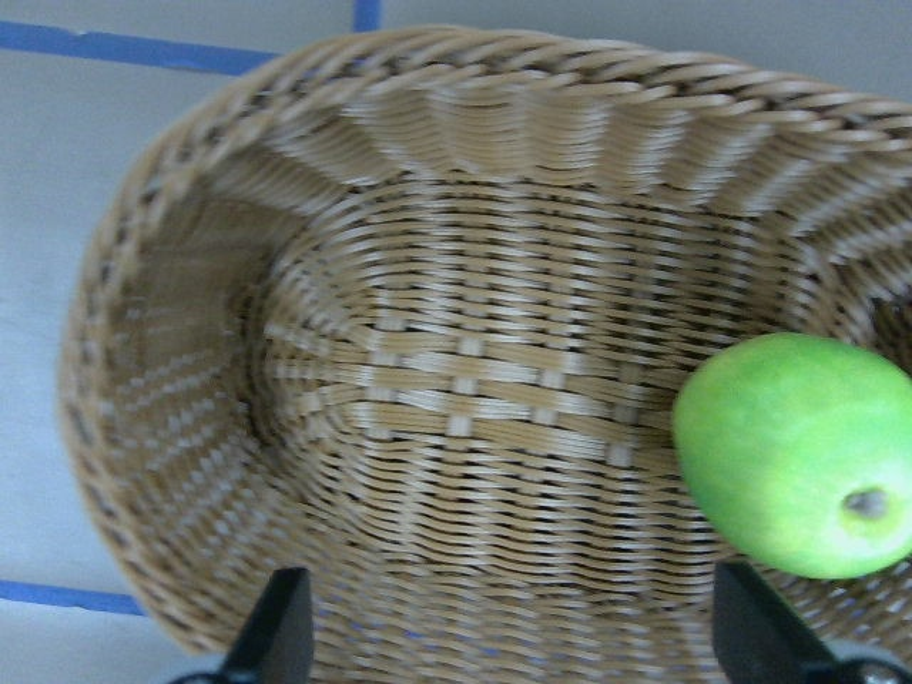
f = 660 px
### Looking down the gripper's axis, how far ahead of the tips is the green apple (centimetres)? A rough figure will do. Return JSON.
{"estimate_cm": 5}

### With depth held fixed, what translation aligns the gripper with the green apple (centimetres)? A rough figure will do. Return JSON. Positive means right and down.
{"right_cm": 9, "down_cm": -3}

